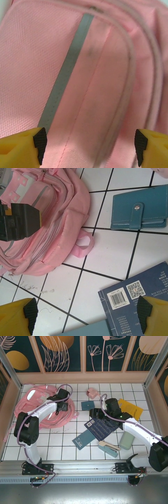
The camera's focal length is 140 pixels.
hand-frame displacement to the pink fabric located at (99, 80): Right by 0.01 m, up by 0.02 m and forward by 0.04 m
